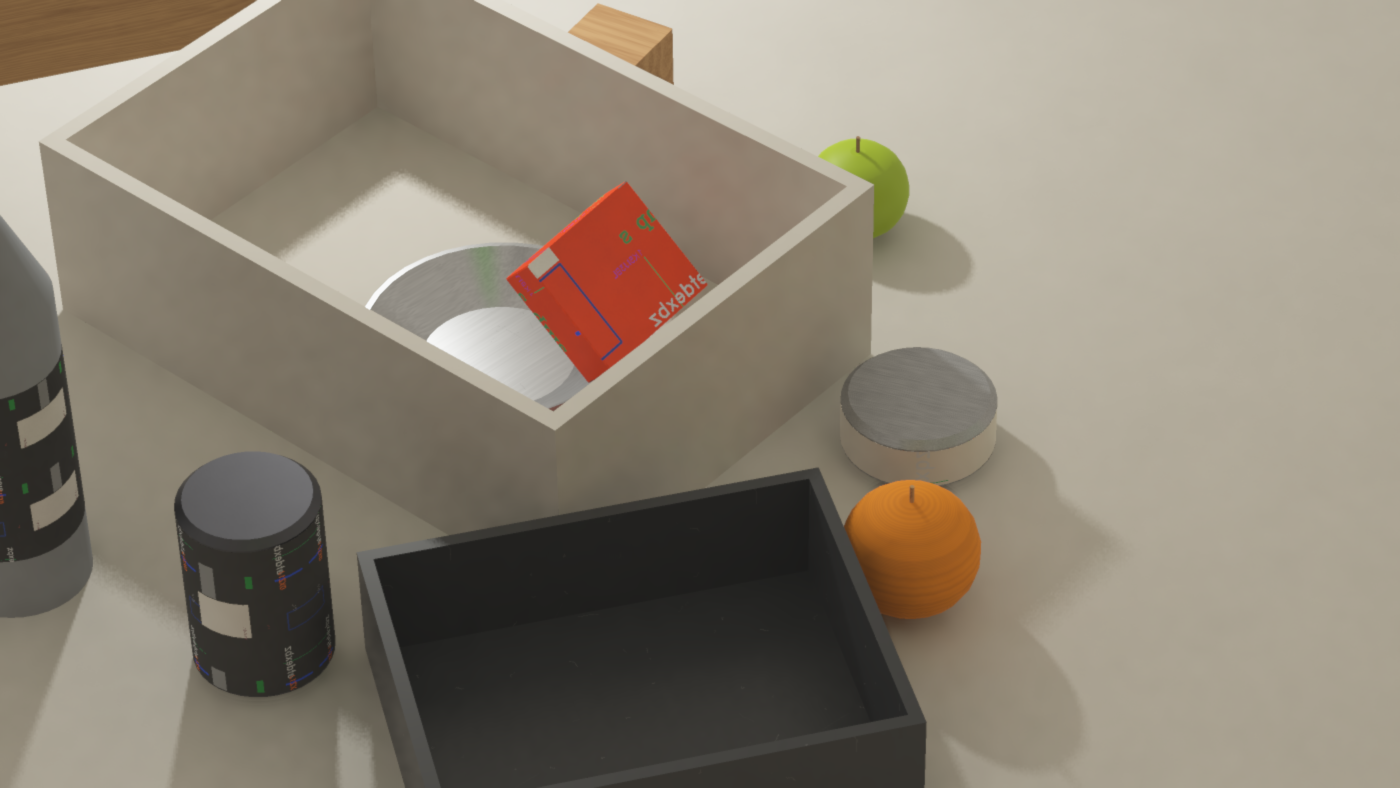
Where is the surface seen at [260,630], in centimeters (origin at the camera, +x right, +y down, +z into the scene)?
(-22.1, 11.9, 212.3)

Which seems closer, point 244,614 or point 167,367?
point 244,614

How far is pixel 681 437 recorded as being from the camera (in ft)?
7.327

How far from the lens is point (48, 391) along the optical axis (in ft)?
6.981

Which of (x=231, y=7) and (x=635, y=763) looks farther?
(x=231, y=7)

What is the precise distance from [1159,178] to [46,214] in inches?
25.68

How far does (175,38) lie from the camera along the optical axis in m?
3.835

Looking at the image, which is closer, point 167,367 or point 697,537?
point 697,537

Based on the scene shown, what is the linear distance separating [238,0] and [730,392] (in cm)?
172.2

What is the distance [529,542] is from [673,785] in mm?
187

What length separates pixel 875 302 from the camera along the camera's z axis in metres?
2.393

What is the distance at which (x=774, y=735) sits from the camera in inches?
83.84

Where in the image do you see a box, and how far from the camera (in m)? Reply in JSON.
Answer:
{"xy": [607, 281], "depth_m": 2.294}

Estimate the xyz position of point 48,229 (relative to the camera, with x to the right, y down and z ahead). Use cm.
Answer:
(-37.9, -9.6, 245.2)

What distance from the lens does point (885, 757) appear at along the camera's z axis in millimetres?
2053

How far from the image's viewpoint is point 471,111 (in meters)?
2.472

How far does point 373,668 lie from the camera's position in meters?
2.161

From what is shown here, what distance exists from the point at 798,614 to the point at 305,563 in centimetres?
26.5
